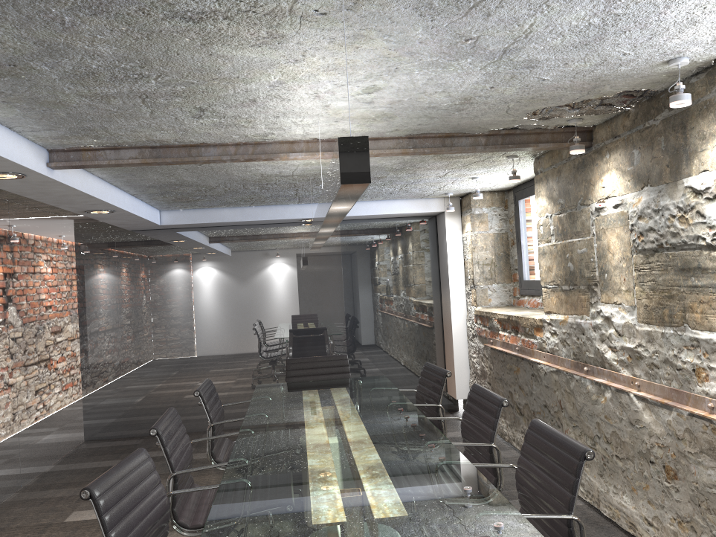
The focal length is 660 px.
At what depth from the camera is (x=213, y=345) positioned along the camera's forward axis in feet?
21.5

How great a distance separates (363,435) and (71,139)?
1.95m

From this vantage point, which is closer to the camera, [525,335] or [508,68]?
[508,68]

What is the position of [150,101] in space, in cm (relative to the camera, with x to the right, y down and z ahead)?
(-82, -66, 259)

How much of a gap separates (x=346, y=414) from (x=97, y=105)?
1887 mm

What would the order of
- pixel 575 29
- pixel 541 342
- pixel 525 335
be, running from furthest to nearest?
1. pixel 525 335
2. pixel 541 342
3. pixel 575 29

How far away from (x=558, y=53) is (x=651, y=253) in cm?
120

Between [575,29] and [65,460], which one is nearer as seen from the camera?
[575,29]

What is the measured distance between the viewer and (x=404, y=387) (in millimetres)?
6686

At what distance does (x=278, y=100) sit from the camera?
8.77 ft

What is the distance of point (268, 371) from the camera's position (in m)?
6.59

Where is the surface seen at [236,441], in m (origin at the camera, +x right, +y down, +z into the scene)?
(-0.54, 0.78, 2.97)

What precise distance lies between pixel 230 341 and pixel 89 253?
1614 mm

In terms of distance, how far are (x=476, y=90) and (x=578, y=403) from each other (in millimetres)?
2083

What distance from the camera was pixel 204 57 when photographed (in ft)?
7.01

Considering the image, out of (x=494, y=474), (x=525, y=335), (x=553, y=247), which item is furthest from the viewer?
(x=525, y=335)

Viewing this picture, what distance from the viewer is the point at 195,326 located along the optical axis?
6528 millimetres

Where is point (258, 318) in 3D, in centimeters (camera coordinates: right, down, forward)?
(-99, 50, 659)

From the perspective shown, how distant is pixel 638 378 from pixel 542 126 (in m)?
1.37

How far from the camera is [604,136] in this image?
3430 mm

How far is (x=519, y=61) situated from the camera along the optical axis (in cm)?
236

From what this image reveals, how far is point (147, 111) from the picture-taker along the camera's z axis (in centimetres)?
274

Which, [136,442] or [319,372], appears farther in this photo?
[136,442]
